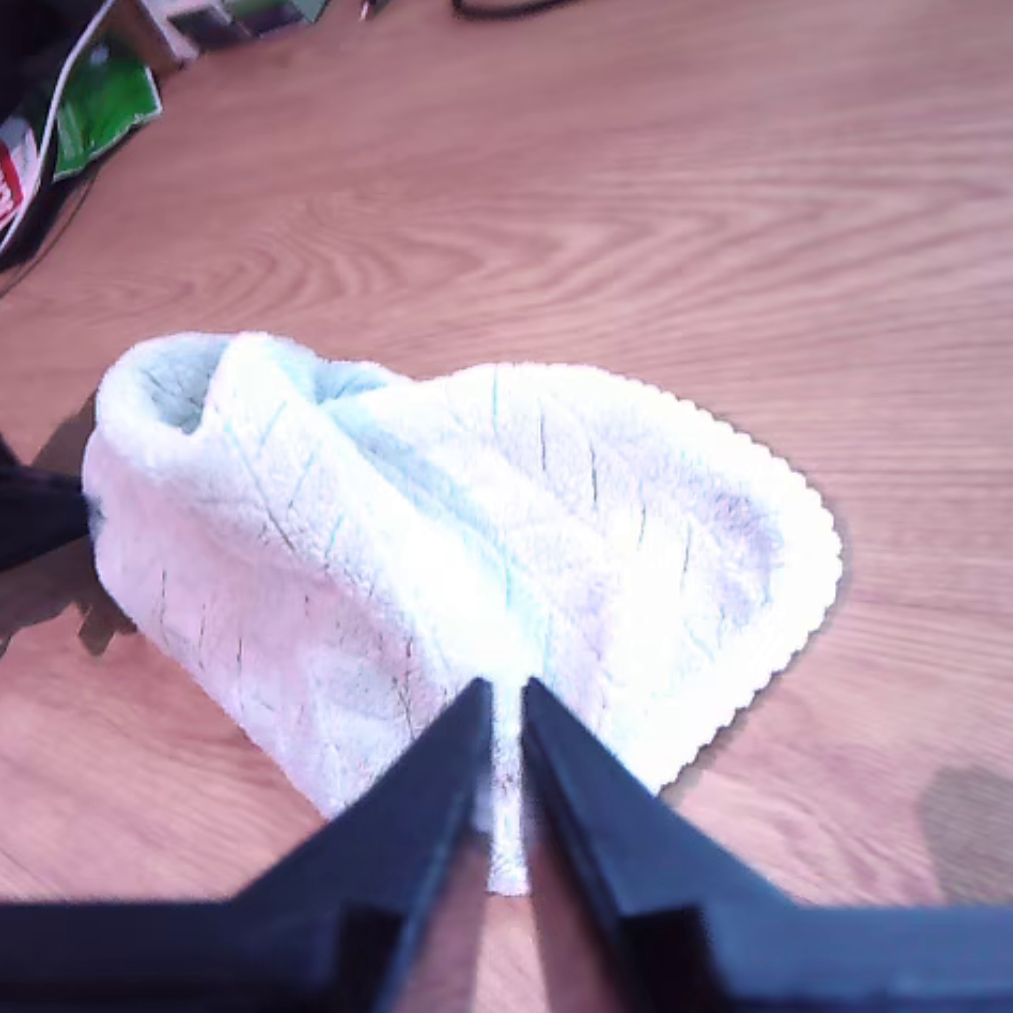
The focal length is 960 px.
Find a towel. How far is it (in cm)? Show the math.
Pixel: (437, 567)
Opposite edges: (322, 813), (525, 363)
Span in the image = √((525 − 322)² + (813 − 363)²) = 494 px
True span ≈ 13.2 cm
Depth = focal length × true span ÷ span in the image = 960 × 13.2 ÷ 494 = 25.7 cm
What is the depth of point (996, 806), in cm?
17.5
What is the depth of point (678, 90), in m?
0.33
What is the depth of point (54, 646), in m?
0.39
